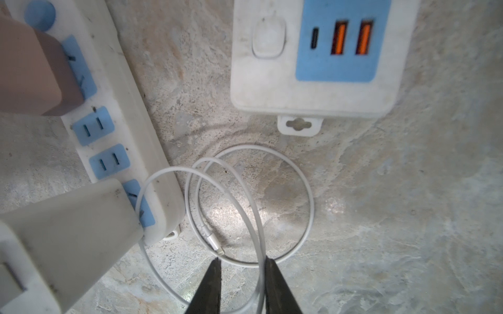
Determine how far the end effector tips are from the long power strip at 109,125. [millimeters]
122 mm
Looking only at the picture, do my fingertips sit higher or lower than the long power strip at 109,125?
lower
